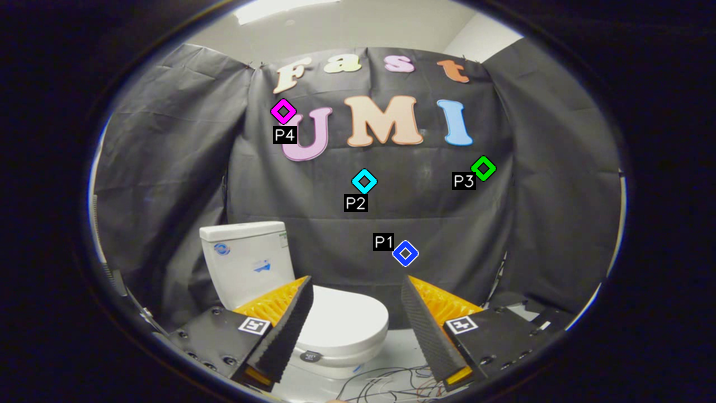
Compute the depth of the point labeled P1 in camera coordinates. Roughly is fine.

0.81 m

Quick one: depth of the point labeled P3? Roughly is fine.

0.75 m

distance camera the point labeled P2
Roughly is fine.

0.80 m

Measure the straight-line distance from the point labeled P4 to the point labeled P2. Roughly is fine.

0.65 m

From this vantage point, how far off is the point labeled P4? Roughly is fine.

0.81 m

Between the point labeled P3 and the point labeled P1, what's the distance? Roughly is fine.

0.62 m

